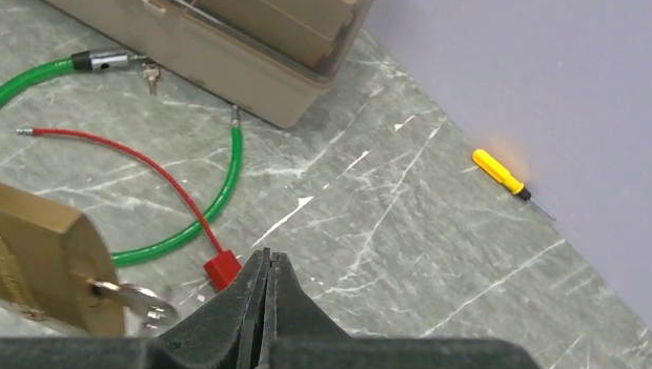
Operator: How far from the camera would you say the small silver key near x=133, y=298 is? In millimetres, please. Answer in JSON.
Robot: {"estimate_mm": 123}
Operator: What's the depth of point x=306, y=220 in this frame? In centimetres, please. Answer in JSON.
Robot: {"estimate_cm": 52.2}
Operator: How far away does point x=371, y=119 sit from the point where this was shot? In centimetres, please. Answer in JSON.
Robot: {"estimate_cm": 63.3}
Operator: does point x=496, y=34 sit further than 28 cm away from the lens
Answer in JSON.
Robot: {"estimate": true}
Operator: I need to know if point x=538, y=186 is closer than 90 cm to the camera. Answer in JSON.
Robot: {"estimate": true}
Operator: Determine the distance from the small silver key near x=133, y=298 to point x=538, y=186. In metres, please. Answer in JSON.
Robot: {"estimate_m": 0.645}
